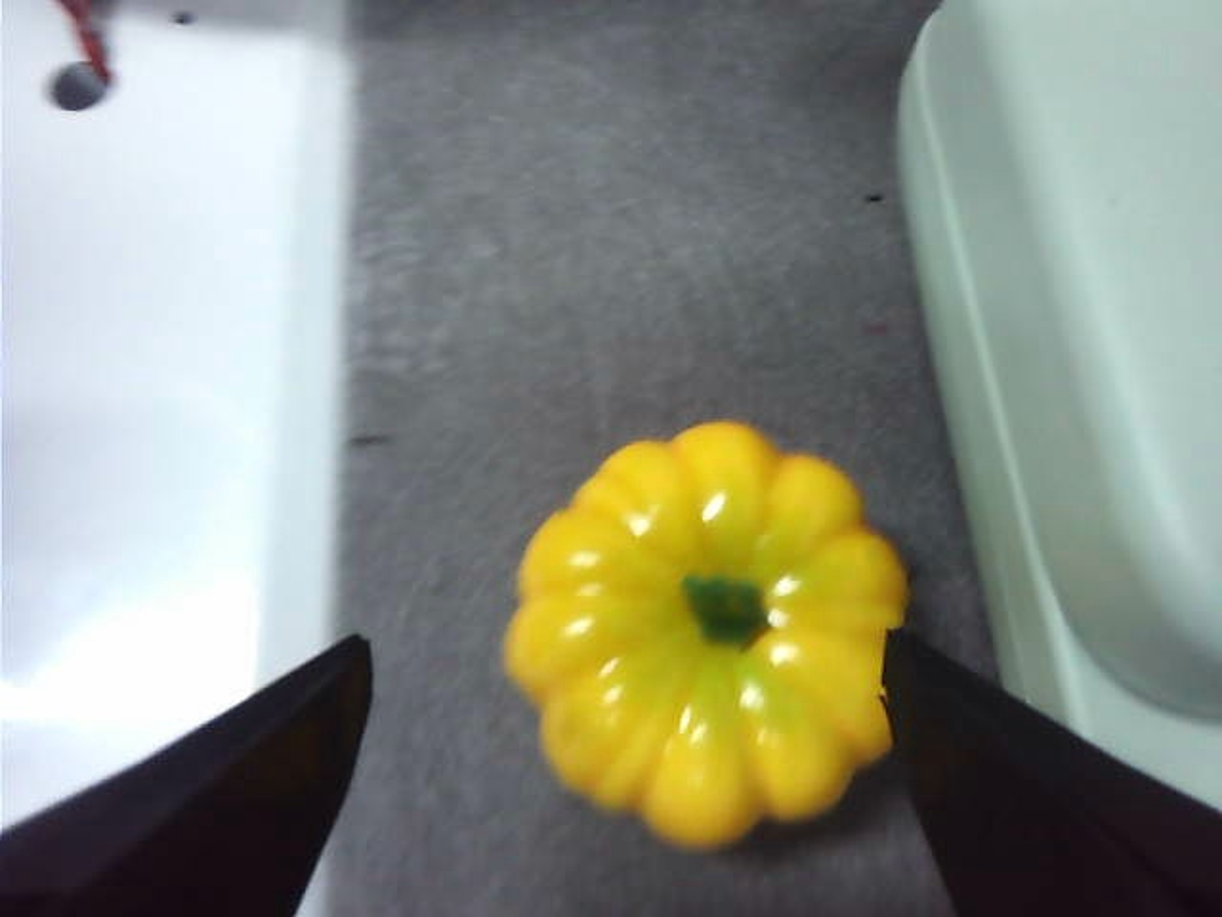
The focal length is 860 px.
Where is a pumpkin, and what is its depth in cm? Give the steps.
Pixel: (707, 619)
Opposite edges: (627, 448), (795, 819)
Span in pixels = sqrt((795 - 627)^2 + (819 - 448)^2) = 407 px
Real span: about 7.5 cm
Distance from the camera = focal length * real span / span in pixels = 860 * 7.5 / 407 = 15.8 cm
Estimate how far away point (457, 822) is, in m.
0.192
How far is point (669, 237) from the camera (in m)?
0.246
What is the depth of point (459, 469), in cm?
22.2
